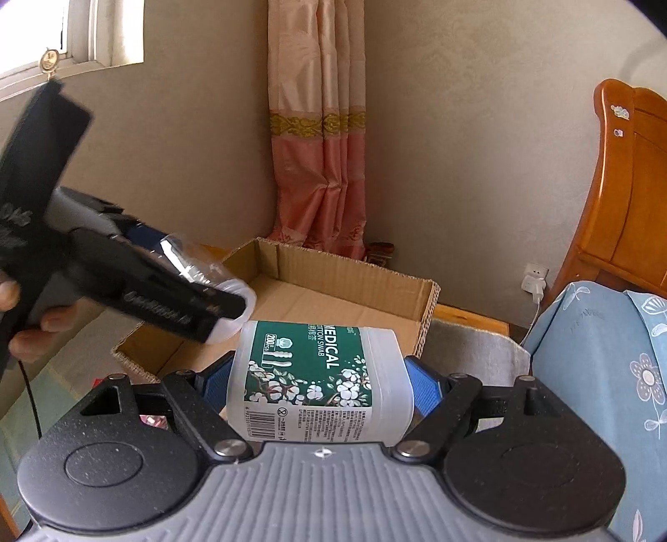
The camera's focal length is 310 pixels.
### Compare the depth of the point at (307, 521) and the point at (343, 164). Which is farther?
the point at (343, 164)

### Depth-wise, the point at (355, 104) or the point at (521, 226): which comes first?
the point at (355, 104)

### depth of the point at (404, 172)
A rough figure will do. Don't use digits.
ninety-five centimetres

